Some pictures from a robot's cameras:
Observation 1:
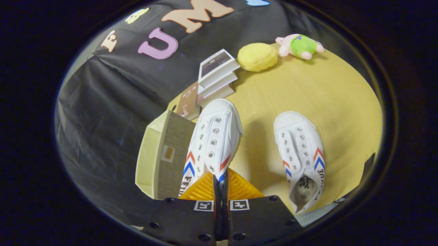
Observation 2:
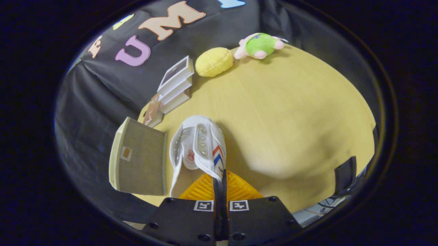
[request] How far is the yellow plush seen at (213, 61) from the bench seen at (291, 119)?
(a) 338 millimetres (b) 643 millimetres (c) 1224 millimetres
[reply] a
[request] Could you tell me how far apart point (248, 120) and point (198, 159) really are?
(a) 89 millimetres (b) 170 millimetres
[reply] b
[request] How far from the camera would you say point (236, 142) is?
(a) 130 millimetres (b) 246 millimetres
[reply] b
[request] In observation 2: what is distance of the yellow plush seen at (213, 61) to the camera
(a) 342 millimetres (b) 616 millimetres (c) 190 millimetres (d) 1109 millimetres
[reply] a
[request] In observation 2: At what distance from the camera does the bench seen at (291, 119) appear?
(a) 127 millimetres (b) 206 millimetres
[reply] b
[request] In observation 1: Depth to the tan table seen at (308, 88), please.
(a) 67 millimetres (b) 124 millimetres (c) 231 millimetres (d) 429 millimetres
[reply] c
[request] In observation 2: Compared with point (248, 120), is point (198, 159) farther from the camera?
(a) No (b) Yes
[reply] a
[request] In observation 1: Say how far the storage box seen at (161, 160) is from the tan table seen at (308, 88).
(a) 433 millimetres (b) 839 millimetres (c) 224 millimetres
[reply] a
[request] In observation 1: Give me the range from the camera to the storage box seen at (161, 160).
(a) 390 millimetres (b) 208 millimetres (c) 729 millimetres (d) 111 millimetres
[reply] b
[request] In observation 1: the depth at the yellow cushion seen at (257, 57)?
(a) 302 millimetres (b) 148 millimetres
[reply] a
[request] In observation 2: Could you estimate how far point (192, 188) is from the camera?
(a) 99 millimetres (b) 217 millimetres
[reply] a
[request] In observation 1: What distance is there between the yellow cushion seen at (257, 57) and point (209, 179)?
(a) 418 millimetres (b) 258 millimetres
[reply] a
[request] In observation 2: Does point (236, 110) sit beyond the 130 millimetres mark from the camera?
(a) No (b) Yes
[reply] b
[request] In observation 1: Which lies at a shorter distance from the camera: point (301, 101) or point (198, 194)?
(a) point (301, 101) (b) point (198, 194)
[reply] b
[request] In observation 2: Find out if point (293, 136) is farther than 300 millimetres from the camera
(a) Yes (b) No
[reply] b
